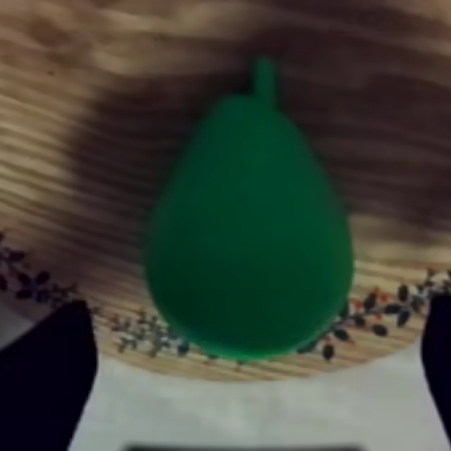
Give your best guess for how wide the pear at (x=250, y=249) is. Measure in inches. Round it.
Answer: roughly 2 inches
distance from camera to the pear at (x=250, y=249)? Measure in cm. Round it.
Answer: Its depth is about 14 centimeters.
